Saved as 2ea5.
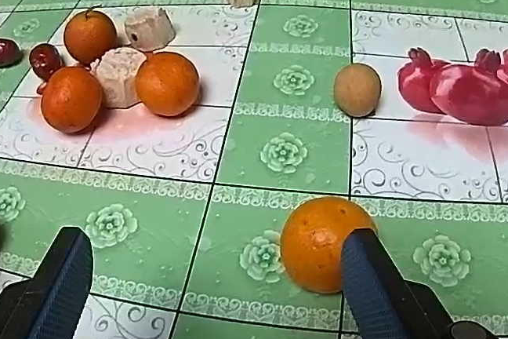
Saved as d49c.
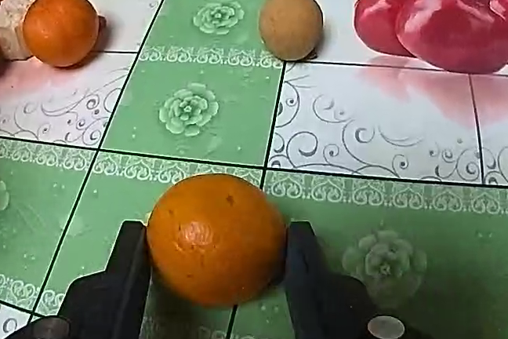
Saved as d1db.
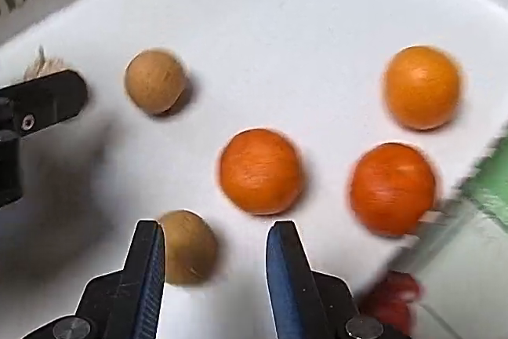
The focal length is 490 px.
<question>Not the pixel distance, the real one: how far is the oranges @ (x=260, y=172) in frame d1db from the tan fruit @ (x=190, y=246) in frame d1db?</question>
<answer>1.4 inches</answer>
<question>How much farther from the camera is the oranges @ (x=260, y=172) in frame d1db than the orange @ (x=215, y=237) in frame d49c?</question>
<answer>2.2 inches</answer>
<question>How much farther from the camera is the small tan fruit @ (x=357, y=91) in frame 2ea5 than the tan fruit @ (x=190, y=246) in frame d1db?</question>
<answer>2.3 inches</answer>
